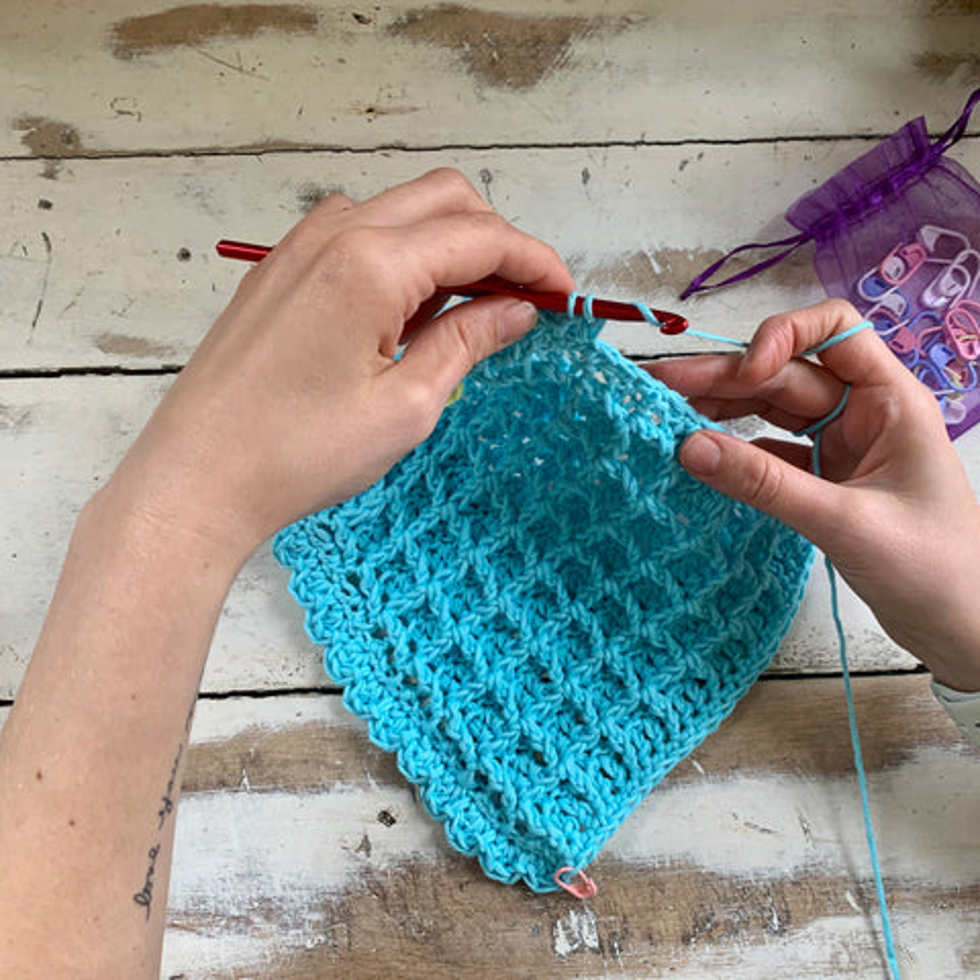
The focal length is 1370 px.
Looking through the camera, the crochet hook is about 42.0 centimetres away.
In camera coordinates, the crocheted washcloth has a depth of 48.2 centimetres.
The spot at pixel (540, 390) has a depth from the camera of 45.0 centimetres.
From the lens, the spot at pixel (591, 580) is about 47.7 centimetres away.
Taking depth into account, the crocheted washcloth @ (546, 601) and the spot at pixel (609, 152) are 17.6 centimetres apart.
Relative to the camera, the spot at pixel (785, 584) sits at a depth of 48.0 centimetres.
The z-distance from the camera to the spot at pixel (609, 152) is 52.5 centimetres.
